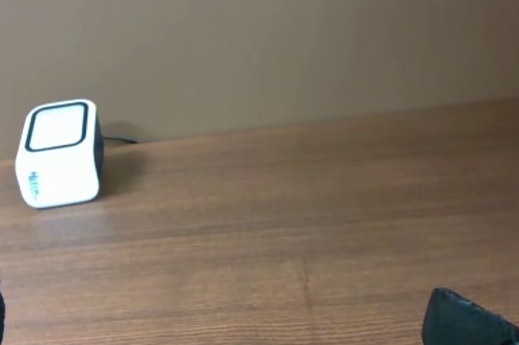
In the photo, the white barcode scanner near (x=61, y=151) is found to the left of the gripper.
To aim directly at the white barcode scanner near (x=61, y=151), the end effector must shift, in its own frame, down.
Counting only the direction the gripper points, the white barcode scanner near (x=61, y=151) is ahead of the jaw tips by 14.6 inches.
